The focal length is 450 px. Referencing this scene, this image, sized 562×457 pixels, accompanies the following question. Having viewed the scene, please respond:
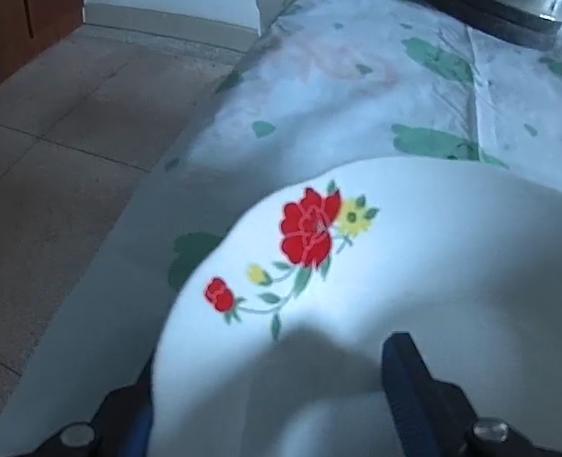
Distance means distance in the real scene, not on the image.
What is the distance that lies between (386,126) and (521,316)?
0.417ft

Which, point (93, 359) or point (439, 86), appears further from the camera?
point (439, 86)

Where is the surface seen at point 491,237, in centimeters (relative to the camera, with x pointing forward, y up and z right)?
(15.1, -0.3, 7.6)

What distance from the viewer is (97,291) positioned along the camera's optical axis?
0.478ft

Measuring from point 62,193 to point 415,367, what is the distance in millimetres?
1330

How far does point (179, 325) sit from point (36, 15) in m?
2.131

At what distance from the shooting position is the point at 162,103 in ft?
5.192

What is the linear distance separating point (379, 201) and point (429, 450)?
90mm

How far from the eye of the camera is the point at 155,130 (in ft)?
4.818

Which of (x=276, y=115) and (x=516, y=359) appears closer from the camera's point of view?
(x=516, y=359)

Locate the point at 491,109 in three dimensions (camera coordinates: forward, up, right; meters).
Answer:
(0.266, 0.079, 0.139)

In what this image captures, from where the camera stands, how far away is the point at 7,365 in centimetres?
86.4

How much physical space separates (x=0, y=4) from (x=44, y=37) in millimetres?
361

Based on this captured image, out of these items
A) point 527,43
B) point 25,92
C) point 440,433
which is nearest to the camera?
point 440,433

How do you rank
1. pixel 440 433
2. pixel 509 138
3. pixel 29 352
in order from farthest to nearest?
pixel 29 352 > pixel 509 138 > pixel 440 433

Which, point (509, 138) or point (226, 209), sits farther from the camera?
point (509, 138)

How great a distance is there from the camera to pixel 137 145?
4.618 ft

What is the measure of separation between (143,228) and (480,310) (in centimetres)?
12.9

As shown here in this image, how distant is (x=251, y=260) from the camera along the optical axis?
0.409ft

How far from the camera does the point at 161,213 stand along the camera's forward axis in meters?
0.172

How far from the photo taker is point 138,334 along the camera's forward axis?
0.137m

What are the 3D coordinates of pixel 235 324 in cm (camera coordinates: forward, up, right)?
(11.5, -2.5, -1.2)

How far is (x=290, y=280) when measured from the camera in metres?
0.131
